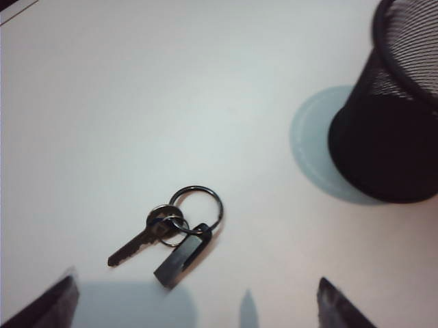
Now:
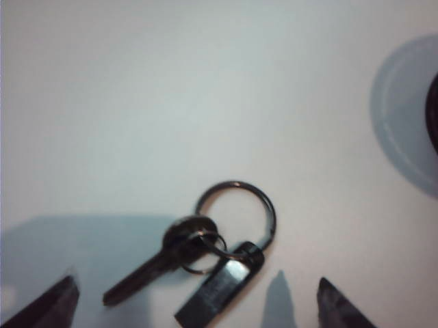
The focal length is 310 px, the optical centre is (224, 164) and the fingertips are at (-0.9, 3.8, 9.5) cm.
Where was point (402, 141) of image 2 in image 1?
[311, 159]
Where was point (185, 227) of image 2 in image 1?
[161, 212]
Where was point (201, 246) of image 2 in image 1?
[173, 227]
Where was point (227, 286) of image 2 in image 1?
[188, 251]
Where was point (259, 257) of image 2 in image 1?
[209, 232]
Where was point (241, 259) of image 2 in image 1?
[197, 233]
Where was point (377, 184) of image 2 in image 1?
[293, 188]
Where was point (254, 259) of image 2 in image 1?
[205, 234]
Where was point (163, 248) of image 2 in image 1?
[147, 226]
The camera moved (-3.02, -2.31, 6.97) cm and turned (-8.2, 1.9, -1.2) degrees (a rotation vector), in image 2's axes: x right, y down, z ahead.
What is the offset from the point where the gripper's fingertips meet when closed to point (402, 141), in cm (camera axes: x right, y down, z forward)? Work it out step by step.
In image 1: (311, 159)
Lens distortion: small
Without the rotation = (311, 159) rotated by (8.2, -1.9, 1.2) degrees = (302, 116)
Shift in x = 302 − 402 = -100 px
Pixels from centre = 302 − 224 = 78 px
Depth = (focal length × move right − pixels from centre × move ahead) ÷ shift = (310 × (-3.02) − 78 × 6.97) ÷ (-100) = (-936.2 − 543.66) ÷ (-100) = -1479.86 ÷ (-100) = 14.8 cm
Right of the camera = (x − centre x) × depth ÷ focal length = (402 − 224) × 14.8 ÷ 310 = 8.5 cm
Down from the camera = (y − centre y) × depth ÷ focal length = (141 − 164) × 14.8 ÷ 310 = -1.1 cm
Offset = (right, down, depth) − fingertips = (8.5, -1.1, 14.8) − (-0.9, 3.8, 9.5) = (9.4, -4.9, 5.3) cm
If I closed now, would that point be between the fingertips? no
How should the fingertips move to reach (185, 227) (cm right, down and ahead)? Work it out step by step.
In image 1: (161, 212)
Lens distortion: small
Without the rotation = (161, 212) rotated by (8.2, -1.9, 1.2) degrees = (150, 166)
Shift in y = 166 − 227 = -61 px
Pixels from centre = 166 − 164 = 2 px
Depth = (focal length × move down − pixels from centre × move ahead) ÷ shift = (310 × (-2.31) − 2 × 6.97) ÷ (-61) = (-716.1 − 13.94) ÷ (-61) = -730.04 ÷ (-61) = 12.0 cm
Right of the camera = (x − centre x) × depth ÷ focal length = (185 − 224) × 12.0 ÷ 310 = -1.5 cm
Down from the camera = (y − centre y) × depth ÷ focal length = (227 − 164) × 12.0 ÷ 310 = 2.4 cm
Offset = (right, down, depth) − fingertips = (-1.5, 2.4, 12.0) − (-0.9, 3.8, 9.5) = (-0.6, -1.4, 2.5) cm
If I closed now, would that point be between the fingertips? no
